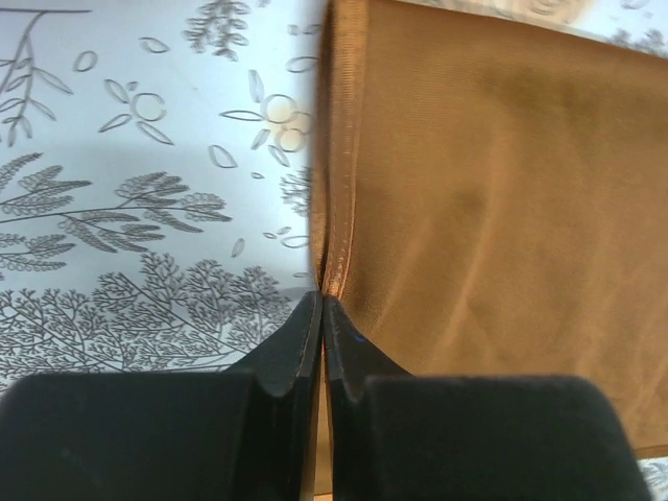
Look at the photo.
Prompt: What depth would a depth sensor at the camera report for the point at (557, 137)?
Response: 0.15 m.

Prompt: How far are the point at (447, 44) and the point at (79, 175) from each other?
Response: 0.12 m.

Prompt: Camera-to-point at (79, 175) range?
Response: 0.12 m.

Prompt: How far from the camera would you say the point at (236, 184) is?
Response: 0.13 m.

